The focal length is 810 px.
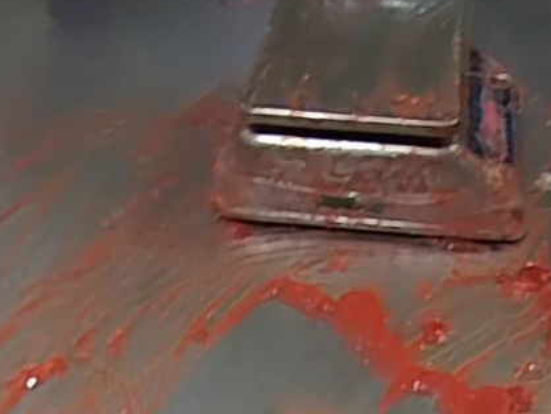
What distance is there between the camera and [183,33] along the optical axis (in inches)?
44.25

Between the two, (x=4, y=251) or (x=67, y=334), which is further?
(x=4, y=251)

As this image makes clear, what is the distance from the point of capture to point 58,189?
80.8cm

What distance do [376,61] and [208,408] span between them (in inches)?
14.40

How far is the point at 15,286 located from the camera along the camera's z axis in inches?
27.57

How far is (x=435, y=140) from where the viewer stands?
2.219 ft

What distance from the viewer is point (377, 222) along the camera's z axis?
2.402 ft

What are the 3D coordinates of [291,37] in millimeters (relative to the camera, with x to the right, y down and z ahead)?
(16, -154, 744)

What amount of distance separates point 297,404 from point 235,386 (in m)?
0.050

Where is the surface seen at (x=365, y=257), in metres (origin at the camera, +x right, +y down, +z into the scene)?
(0.082, 0.046, 0.724)

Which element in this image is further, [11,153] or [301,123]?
[11,153]

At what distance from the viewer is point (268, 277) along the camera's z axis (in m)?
0.703

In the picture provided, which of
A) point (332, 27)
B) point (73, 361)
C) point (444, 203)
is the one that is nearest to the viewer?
point (73, 361)

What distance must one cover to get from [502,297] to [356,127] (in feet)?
0.628

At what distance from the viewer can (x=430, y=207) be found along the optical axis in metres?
0.712

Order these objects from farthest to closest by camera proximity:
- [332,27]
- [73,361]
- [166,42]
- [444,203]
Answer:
[166,42] > [332,27] > [444,203] > [73,361]

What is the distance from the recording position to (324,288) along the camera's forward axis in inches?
27.35

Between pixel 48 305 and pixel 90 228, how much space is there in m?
0.097

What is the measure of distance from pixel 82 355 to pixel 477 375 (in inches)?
12.18

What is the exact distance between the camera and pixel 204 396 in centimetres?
61.5

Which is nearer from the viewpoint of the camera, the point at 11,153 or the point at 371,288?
the point at 371,288

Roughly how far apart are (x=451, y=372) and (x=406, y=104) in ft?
0.723

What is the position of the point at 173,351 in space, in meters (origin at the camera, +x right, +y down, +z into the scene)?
(-0.080, 0.114, 0.648)
